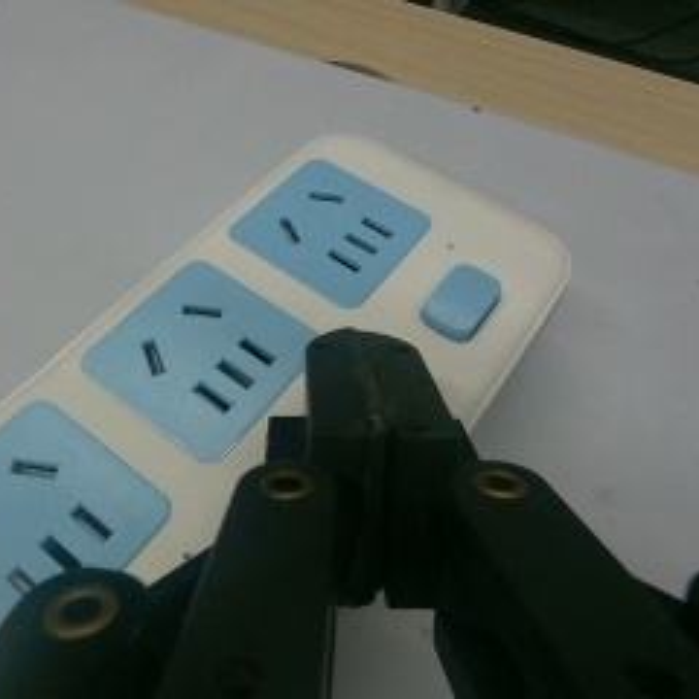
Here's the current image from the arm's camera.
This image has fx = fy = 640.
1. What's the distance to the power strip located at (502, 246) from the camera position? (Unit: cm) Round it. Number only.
14
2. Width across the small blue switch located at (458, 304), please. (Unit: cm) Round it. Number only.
1
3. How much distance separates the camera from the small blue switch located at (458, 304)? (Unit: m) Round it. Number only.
0.13
